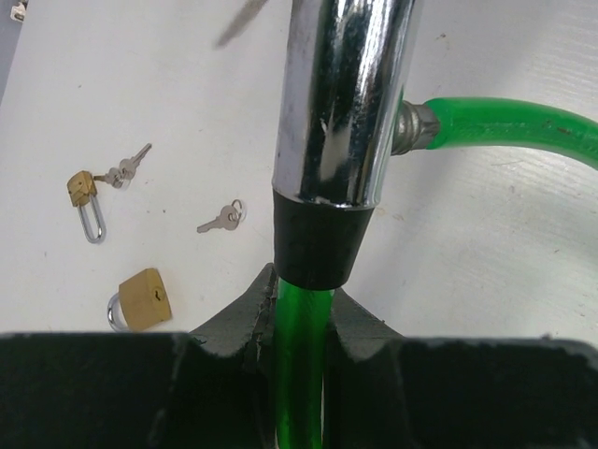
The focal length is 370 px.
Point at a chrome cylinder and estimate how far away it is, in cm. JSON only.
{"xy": [349, 47], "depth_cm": 5.9}
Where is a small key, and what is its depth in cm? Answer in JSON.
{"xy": [229, 219], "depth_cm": 29.3}
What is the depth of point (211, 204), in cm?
30.2
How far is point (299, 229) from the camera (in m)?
0.071
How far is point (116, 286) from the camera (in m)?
0.351
